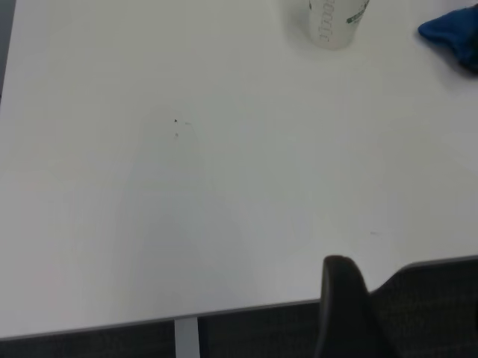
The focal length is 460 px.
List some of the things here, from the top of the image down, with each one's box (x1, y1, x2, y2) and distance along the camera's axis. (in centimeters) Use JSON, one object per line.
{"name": "white paper cup", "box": [309, 0, 369, 49], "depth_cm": 58.6}
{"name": "blue cloth", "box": [418, 6, 478, 72], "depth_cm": 60.0}

